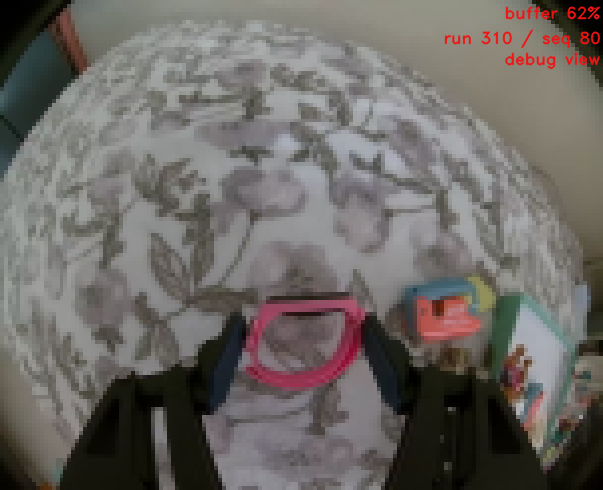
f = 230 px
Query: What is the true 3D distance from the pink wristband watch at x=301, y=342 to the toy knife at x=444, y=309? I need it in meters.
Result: 0.107 m
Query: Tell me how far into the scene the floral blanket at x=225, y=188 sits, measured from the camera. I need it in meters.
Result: 0.170 m
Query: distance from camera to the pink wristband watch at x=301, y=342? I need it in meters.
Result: 0.151 m
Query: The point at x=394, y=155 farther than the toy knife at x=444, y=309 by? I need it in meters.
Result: 0.050 m
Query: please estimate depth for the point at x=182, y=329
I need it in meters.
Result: 0.143 m
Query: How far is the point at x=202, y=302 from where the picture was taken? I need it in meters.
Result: 0.150 m
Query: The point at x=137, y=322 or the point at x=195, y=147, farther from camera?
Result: the point at x=195, y=147
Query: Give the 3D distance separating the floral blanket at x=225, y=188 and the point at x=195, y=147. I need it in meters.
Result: 0.055 m
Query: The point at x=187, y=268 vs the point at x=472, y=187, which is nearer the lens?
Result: the point at x=187, y=268
